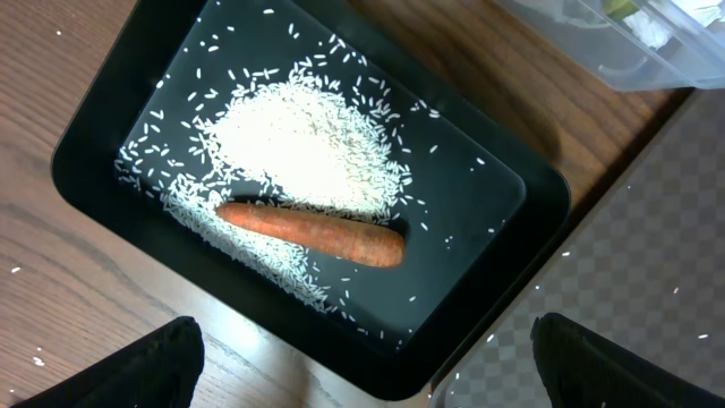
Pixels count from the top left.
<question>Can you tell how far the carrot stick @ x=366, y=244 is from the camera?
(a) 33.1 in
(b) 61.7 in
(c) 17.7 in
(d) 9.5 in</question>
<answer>d</answer>
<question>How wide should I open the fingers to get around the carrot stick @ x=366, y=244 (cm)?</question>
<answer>2.2 cm</answer>
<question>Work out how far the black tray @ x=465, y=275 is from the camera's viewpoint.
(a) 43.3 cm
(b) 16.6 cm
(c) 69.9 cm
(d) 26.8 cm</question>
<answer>d</answer>
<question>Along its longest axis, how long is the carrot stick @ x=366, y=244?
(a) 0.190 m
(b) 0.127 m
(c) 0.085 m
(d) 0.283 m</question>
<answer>b</answer>
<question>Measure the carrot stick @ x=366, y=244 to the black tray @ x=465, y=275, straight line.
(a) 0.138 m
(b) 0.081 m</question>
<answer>b</answer>
